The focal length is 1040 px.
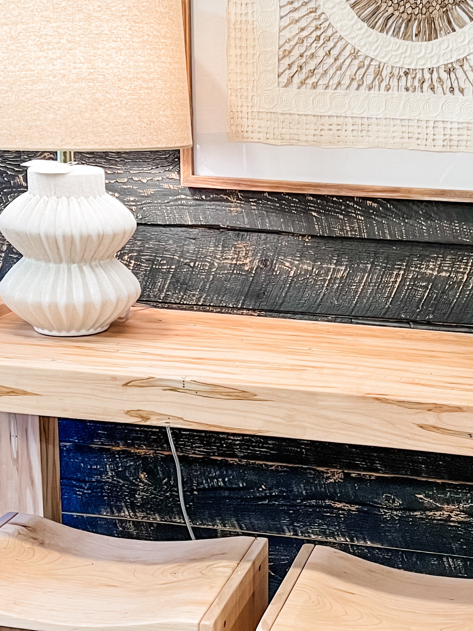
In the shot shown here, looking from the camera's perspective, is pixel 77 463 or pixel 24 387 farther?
pixel 77 463

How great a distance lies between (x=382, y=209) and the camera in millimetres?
1831

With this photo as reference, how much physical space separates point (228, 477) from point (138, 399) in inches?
21.8

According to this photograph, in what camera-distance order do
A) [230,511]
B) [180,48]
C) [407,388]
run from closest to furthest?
[407,388] < [180,48] < [230,511]

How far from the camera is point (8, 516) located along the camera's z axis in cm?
179

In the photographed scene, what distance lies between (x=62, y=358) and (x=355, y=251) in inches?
22.5

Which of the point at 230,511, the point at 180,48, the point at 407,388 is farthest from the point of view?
the point at 230,511

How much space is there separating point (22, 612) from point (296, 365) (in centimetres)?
52

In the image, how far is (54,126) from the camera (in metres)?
1.56

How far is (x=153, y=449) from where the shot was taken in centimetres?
205

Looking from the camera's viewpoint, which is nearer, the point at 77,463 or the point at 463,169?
the point at 463,169

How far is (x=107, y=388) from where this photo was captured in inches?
59.9

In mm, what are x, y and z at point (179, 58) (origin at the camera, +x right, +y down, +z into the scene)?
(-87, -408, 1694)

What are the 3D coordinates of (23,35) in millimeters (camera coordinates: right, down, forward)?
(-299, -395, 1533)

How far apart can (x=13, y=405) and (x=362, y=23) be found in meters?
0.84

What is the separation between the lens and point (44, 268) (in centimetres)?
168

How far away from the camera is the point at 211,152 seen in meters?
1.90

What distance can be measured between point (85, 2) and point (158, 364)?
1.73 feet

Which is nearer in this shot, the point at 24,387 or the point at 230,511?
the point at 24,387

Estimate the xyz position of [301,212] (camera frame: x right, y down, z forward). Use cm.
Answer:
(12, -18, 188)

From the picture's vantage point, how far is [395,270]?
72.6 inches

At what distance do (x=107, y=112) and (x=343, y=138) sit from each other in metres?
0.44

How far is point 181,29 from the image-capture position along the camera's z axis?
1.71m
